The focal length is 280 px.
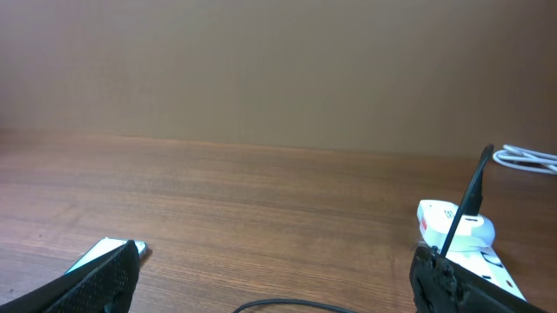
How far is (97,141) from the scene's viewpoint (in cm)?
69.6

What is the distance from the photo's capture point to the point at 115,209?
43.5 cm

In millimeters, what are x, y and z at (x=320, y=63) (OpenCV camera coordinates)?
(88, -182, 554)

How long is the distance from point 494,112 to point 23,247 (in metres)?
0.79

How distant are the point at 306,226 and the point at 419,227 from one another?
0.507 feet

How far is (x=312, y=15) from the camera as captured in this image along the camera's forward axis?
1.709 feet

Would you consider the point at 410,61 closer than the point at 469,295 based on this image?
No

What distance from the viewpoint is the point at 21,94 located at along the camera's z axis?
736mm

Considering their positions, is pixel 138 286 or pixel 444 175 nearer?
pixel 138 286

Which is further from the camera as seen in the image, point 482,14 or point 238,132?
point 238,132

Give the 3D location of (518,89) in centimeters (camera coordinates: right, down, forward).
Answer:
(44.0, -12.1, 50.7)

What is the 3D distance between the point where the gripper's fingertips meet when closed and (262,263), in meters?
0.26

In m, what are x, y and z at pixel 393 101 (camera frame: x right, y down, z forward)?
(0.234, -0.108, 0.558)

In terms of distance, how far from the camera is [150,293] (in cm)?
29.9

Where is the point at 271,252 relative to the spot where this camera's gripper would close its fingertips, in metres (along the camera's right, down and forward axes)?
(-0.005, 0.085, 0.255)

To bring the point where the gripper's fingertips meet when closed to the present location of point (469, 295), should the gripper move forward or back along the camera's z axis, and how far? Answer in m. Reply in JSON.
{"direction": "back", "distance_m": 0.027}

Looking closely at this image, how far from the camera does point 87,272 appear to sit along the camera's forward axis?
0.232 feet

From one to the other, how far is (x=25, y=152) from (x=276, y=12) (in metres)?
0.64

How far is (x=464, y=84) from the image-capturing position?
20.50 inches

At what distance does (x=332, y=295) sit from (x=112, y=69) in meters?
0.66

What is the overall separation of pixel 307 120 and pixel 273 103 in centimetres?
8.2

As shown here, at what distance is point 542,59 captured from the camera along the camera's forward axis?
480 mm

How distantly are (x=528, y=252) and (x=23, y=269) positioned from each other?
60.8 centimetres

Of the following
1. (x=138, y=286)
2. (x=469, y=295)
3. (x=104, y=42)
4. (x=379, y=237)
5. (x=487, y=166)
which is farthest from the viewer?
(x=104, y=42)

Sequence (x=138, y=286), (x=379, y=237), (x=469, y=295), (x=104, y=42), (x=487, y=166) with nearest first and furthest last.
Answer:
(x=469, y=295), (x=138, y=286), (x=379, y=237), (x=487, y=166), (x=104, y=42)

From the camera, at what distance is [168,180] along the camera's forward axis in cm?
51.6

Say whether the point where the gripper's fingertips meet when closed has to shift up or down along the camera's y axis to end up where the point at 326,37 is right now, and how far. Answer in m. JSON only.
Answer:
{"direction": "up", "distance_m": 0.258}
